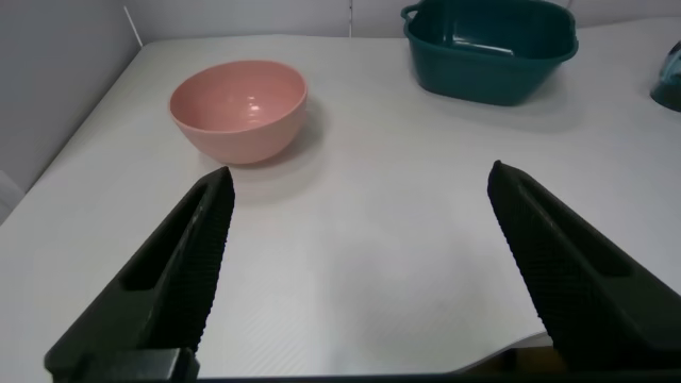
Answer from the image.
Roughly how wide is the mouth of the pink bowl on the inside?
around 14.4 cm
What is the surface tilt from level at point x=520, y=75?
around 69 degrees
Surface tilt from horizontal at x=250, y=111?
around 44 degrees
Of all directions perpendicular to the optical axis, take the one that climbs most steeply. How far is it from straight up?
around 47 degrees
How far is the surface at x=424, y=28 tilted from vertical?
around 15 degrees
